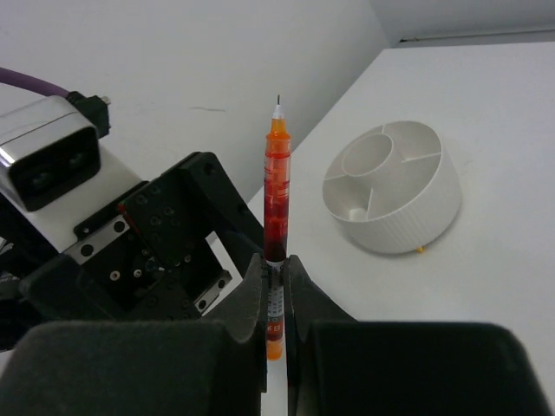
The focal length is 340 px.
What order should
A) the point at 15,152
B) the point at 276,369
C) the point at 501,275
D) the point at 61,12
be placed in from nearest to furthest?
the point at 15,152, the point at 501,275, the point at 276,369, the point at 61,12

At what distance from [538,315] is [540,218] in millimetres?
101

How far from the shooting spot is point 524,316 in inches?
11.83

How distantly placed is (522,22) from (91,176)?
2.224 ft

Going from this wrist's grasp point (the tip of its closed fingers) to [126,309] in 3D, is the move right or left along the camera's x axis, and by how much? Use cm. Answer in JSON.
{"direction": "left", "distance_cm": 7.9}

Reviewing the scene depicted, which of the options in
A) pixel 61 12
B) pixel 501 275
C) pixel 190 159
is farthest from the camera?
pixel 61 12

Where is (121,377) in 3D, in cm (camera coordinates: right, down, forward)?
(-1.5, 1.5, 3.1)

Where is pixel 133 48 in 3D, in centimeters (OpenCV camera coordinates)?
(-25.9, -28.1, 58.9)

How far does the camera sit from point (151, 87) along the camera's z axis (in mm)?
623

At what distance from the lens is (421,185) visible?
38.2cm

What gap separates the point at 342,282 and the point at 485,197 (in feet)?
0.65

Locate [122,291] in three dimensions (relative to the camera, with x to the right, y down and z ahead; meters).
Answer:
(-0.082, 0.042, 0.175)

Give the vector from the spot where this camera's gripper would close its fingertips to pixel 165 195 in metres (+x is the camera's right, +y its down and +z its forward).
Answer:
(-0.065, -0.032, 0.048)

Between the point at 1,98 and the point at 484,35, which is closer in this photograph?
the point at 1,98

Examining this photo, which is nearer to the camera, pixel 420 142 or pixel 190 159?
pixel 190 159

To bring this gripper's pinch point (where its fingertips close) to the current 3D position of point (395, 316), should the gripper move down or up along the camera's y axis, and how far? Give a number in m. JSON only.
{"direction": "down", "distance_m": 0.093}

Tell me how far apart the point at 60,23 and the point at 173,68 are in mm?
179

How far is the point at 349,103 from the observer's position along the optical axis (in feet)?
2.24

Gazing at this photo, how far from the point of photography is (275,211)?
0.437 feet

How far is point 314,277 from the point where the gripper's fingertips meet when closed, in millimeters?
337

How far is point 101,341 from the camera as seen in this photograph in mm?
33

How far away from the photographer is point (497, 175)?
39.5 cm

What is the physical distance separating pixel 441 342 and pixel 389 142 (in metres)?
0.36

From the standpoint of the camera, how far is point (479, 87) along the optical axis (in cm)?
49.3

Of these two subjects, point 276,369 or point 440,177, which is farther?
point 276,369

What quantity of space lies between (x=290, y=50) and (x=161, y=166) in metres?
0.36

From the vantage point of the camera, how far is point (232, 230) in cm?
20.8
